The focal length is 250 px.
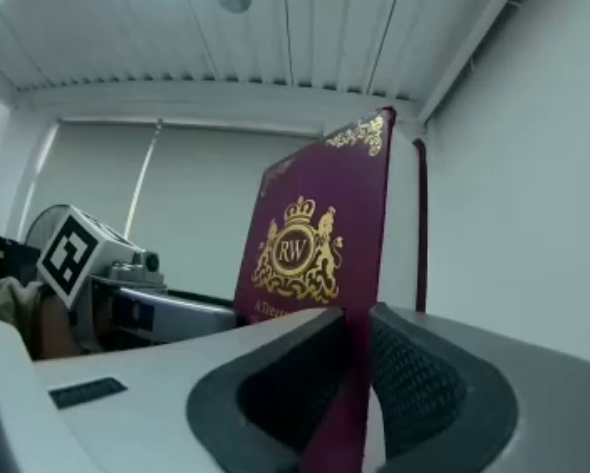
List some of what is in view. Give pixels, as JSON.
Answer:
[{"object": "book", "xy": [315, 242]}]

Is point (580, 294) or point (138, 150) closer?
point (580, 294)

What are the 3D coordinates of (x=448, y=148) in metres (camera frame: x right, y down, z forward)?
(1.204, -0.673, 1.671)

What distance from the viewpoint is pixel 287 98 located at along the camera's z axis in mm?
2021

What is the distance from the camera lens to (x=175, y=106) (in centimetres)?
216.3

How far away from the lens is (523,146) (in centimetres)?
87.5

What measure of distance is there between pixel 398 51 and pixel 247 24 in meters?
1.13

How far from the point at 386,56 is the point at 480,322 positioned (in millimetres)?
1969

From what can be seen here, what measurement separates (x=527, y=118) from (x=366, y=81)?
1.35 m

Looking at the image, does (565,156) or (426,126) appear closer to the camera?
(565,156)

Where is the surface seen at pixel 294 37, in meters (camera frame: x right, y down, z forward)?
(-0.073, -1.417, 1.504)

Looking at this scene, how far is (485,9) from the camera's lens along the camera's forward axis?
0.76 meters

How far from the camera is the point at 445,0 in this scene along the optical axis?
0.92 m

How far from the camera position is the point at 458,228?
154.8cm

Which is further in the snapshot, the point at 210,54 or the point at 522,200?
the point at 210,54

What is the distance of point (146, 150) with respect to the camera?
2.31 metres

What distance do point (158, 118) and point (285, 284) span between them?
107.82 inches

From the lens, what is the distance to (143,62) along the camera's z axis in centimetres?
192.4
